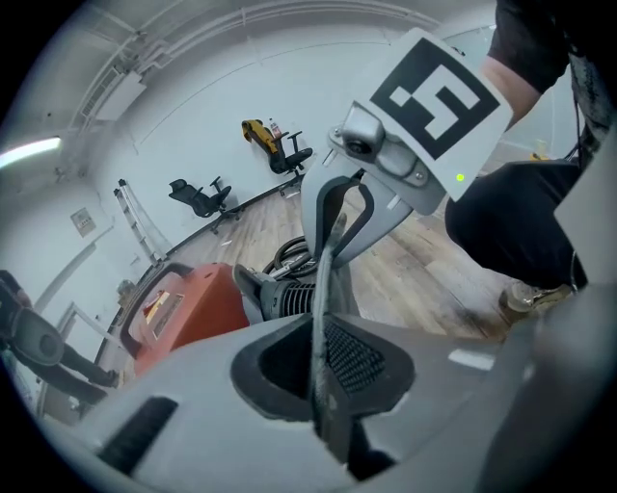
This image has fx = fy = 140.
<question>Estimate the camera's range to the surface at <304, 124>.
A. 50.9 centimetres B. 25.8 centimetres C. 100.3 centimetres D. 197.8 centimetres</question>
<answer>D.</answer>
<question>The surface at <248, 225> vs the surface at <364, 310>: is the first one nearer the camera?
A. Yes B. No</question>
<answer>B.</answer>
<question>Quick one: the surface at <319, 255> or the surface at <258, 251>, which is farther out from the camera?
A. the surface at <258, 251> B. the surface at <319, 255></question>
<answer>A.</answer>
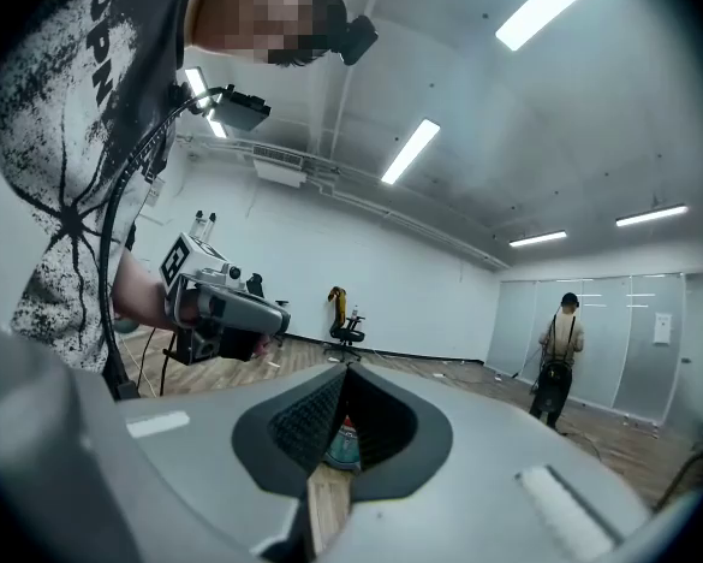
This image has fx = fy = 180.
<question>Estimate the camera's range to the surface at <495, 183>.
A. 263.4 centimetres B. 1208.3 centimetres C. 564.1 centimetres D. 2588.0 centimetres</question>
<answer>A.</answer>
<question>The surface at <465, 166> vs the surface at <388, 344>: is the first one nearer the camera?
A. Yes B. No</question>
<answer>A.</answer>
<question>Quick one: the surface at <275, 160> or the surface at <237, 178>, which is farther out from the camera?
A. the surface at <237, 178> B. the surface at <275, 160></question>
<answer>A.</answer>
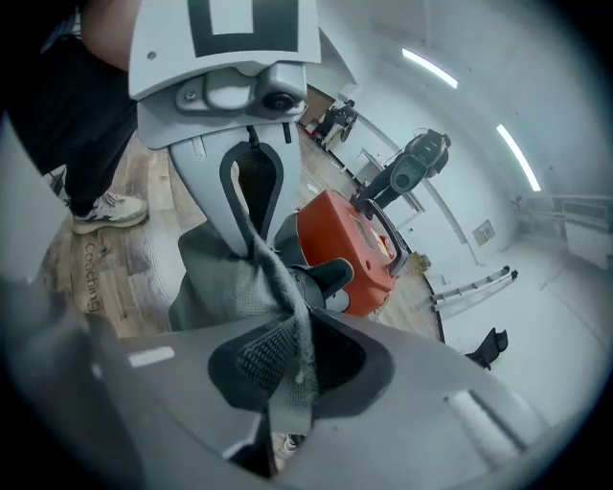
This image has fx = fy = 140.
<question>Estimate the camera's range to the surface at <398, 254>.
A. 12.7 centimetres B. 20.1 centimetres</question>
<answer>B.</answer>
<question>The surface at <225, 363> vs the surface at <176, 229>: is the first one nearer the camera?
A. Yes B. No</question>
<answer>A.</answer>
<question>Quick one: the surface at <291, 105> or the surface at <274, 136>, which is farther out from the camera?
A. the surface at <274, 136> B. the surface at <291, 105></question>
<answer>A.</answer>
